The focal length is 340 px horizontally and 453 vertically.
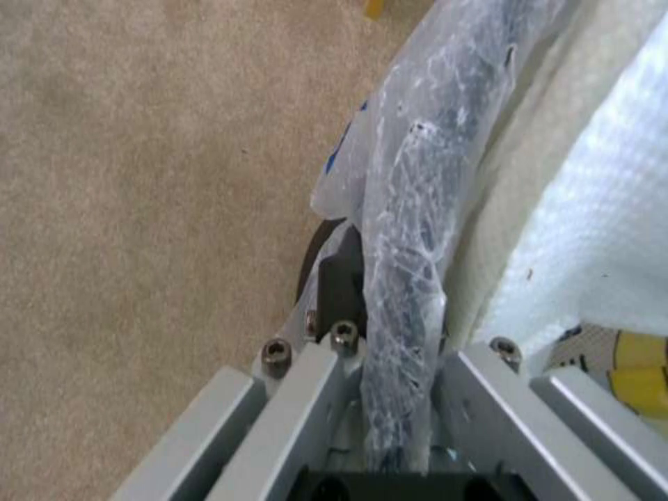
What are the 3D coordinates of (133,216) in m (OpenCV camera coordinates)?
(-0.245, -0.034, 0.413)

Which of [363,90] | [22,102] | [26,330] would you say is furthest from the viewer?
[363,90]

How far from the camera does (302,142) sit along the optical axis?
0.50 metres

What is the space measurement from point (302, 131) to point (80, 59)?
30.4 cm

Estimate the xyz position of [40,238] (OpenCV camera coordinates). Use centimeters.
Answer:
(-33.4, -1.3, 38.0)

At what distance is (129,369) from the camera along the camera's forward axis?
0.37 meters

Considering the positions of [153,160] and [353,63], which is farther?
[353,63]

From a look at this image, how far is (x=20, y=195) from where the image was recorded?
0.39 metres

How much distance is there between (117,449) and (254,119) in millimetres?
350

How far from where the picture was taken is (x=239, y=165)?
1.529 feet

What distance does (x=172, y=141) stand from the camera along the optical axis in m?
0.45

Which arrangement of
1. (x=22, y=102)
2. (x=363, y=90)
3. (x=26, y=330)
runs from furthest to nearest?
(x=363, y=90)
(x=22, y=102)
(x=26, y=330)

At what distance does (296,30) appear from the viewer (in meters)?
0.56

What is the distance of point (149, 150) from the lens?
0.44m

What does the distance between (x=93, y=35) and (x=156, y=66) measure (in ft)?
0.29

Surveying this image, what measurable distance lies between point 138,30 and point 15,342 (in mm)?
341

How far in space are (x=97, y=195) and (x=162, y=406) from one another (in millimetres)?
209

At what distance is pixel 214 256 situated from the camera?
1.398 ft

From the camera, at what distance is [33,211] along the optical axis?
38.5 centimetres

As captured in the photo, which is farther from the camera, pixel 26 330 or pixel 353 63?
pixel 353 63

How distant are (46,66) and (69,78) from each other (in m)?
0.03

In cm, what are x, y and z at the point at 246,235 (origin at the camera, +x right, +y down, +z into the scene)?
(-11.4, -1.7, 44.3)
